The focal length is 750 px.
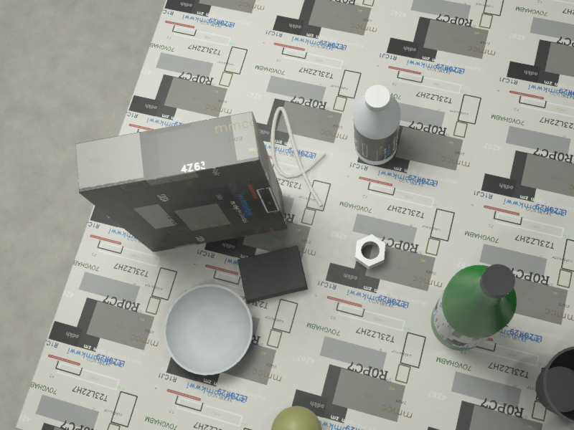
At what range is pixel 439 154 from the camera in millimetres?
1050

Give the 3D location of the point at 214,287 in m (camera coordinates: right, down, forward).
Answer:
(-0.097, 0.097, 1.000)

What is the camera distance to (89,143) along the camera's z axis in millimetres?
795

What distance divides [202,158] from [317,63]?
392 millimetres

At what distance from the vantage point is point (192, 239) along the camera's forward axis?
1022mm

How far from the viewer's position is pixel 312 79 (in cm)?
110.1

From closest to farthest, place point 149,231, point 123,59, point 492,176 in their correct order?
point 149,231, point 492,176, point 123,59

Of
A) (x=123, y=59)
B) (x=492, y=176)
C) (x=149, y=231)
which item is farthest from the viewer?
(x=123, y=59)

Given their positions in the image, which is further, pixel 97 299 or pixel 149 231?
pixel 97 299

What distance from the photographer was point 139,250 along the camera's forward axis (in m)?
1.057

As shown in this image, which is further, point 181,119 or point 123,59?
point 123,59

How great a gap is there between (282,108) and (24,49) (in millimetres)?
1361

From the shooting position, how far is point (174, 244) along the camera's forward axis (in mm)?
1030

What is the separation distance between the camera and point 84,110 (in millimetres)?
2098

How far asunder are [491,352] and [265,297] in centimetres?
30.5

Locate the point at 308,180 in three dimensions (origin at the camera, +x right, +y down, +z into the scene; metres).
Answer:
(0.030, -0.048, 1.053)

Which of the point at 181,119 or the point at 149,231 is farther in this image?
the point at 181,119

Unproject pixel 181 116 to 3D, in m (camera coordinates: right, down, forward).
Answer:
(-0.157, -0.146, 1.107)

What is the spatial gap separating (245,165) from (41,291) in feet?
4.458

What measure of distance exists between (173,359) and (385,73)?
50.5 centimetres

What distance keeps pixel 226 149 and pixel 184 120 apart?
13.61 inches

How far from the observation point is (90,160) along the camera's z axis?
2.591 ft

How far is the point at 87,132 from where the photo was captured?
2.078 meters
